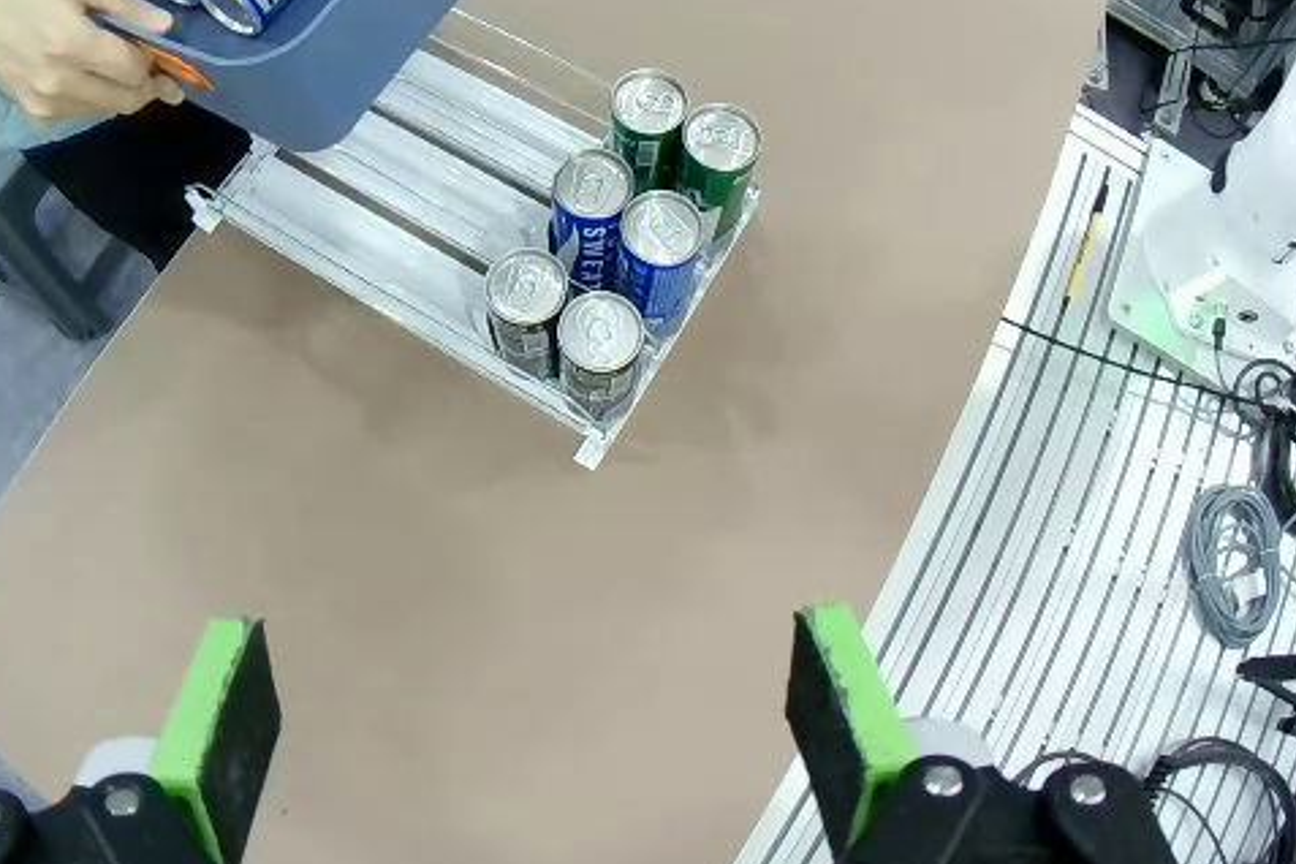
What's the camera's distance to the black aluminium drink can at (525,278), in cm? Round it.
60 cm
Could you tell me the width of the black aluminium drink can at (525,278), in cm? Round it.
4 cm
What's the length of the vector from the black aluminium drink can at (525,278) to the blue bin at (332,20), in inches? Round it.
8 in
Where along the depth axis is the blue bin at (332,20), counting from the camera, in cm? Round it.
47 cm
